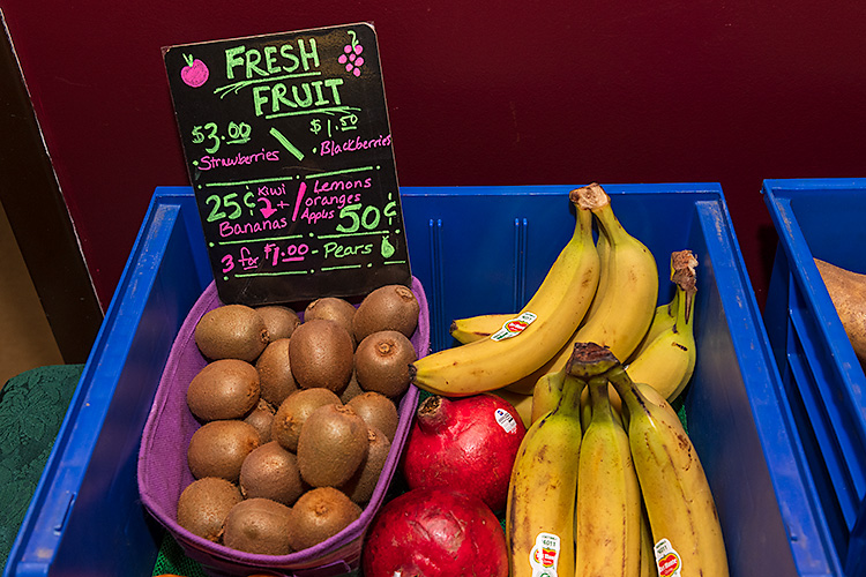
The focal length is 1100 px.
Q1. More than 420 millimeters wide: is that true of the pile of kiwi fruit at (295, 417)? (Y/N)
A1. N

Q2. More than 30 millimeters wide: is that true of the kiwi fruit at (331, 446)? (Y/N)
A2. Y

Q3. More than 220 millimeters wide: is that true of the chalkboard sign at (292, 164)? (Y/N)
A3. N

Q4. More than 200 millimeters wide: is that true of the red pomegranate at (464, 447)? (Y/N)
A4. N

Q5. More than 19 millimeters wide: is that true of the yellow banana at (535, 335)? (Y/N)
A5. Y

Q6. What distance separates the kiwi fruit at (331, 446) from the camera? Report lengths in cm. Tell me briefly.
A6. Relative to the camera, the kiwi fruit at (331, 446) sits at a depth of 77.9 centimeters.

